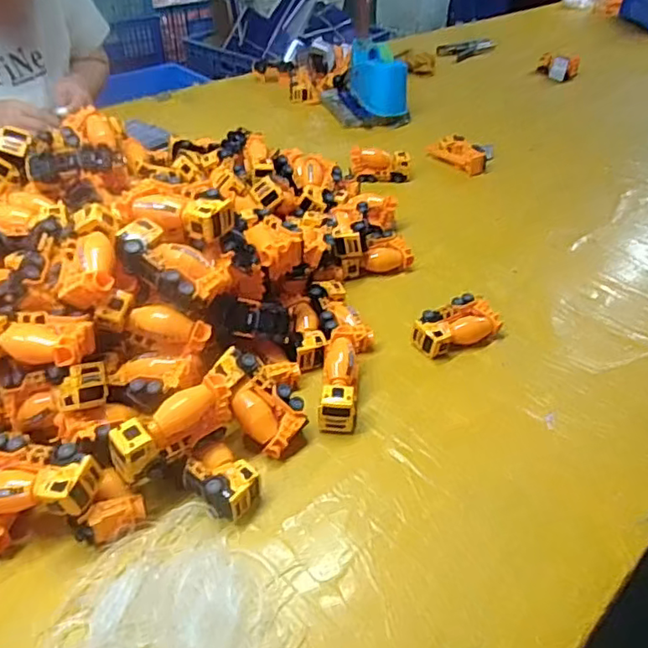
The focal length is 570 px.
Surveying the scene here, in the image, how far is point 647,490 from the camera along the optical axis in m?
0.531

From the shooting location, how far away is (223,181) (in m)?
0.796

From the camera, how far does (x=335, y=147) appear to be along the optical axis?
3.695 feet

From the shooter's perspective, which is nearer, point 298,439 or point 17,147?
point 298,439

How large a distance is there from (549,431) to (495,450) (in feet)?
0.230

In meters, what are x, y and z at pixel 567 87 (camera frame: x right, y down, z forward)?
(0.687, -0.668, 1.568)

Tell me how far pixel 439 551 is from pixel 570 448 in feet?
0.605

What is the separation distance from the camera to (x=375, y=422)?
0.587 meters

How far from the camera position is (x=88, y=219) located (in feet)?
1.833

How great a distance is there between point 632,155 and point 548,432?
907 millimetres

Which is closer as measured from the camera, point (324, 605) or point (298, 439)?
point (324, 605)

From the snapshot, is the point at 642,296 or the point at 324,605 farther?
the point at 642,296

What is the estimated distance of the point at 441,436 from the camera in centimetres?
57.2

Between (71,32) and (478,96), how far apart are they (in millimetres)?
973

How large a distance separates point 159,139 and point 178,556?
0.826 meters

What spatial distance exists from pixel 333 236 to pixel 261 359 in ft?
0.692

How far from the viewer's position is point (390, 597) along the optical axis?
0.454 meters

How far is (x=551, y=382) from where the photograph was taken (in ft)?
2.059

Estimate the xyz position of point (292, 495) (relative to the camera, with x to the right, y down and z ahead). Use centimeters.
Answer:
(-2.8, 15.5, 52.4)

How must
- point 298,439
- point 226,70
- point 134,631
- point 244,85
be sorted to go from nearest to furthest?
point 134,631
point 298,439
point 244,85
point 226,70

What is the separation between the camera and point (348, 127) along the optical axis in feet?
3.810

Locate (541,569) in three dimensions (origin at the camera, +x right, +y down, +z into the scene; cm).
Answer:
(18.0, 20.3, 47.0)

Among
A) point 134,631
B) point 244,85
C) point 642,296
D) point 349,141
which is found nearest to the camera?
point 134,631
